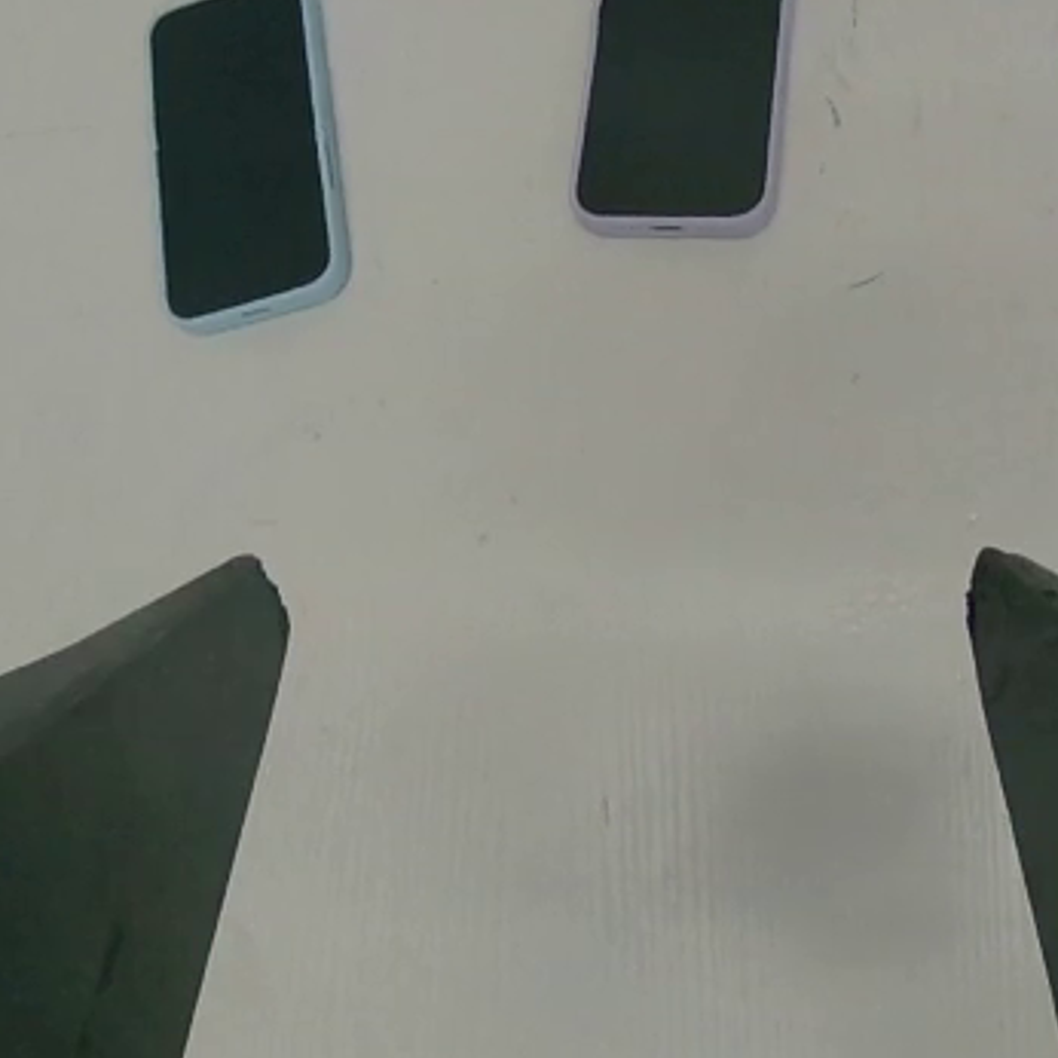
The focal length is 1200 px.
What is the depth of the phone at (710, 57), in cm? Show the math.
True span ≈ 7.2 cm
Edges: (595, 49), (784, 63)
Span in the image = sqrt((784 - 595)^2 + (63 - 49)^2) = 190 px
Distance from the camera = focal length * true span / span in the image = 1200 * 7.2 / 190 = 45.5 cm
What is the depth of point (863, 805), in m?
0.369
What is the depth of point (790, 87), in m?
0.443
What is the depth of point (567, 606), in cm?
40.6
